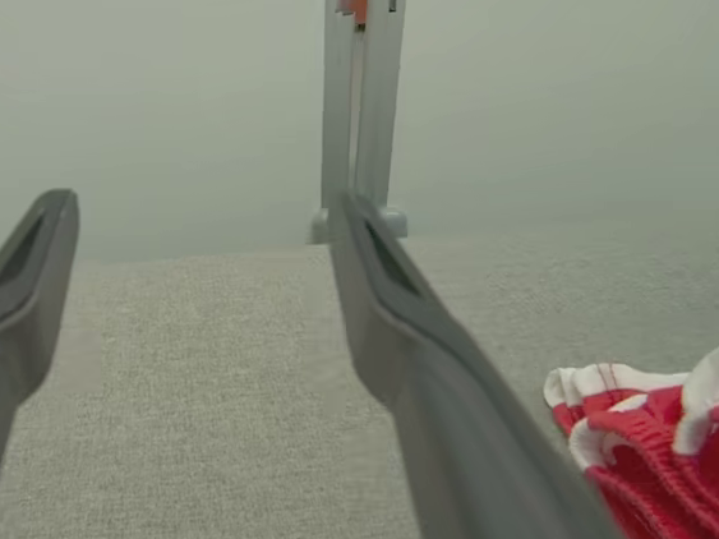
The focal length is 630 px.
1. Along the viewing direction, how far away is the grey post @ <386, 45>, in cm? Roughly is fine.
Around 65cm.
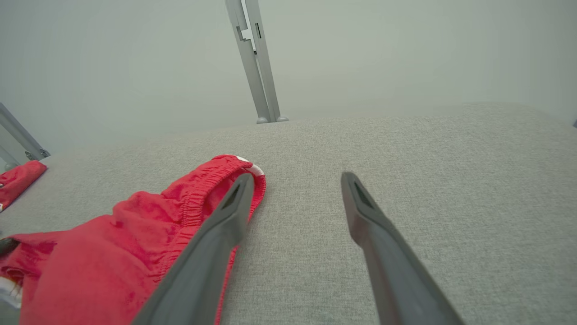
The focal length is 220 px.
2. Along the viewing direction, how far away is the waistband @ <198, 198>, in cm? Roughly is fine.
Around 19cm.
